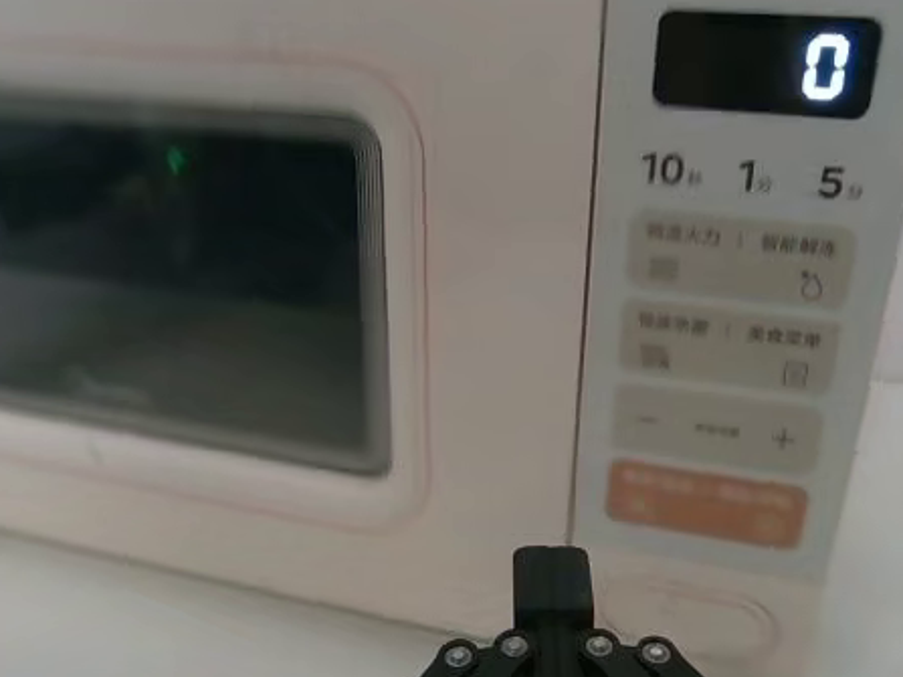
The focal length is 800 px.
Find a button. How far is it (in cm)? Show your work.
Position in the image: (693, 429)
Edge pixels: (614, 419), (819, 442)
Apparent size = √((819 - 614)² + (442 - 419)²) = 206 px
Physical size ≈ 5.9 cm
Distance from the camera = focal length × physical size / apparent size = 800 × 5.9 / 206 = 22.9 cm
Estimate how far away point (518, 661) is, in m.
0.14
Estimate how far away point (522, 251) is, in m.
0.23
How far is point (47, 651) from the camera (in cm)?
32.9
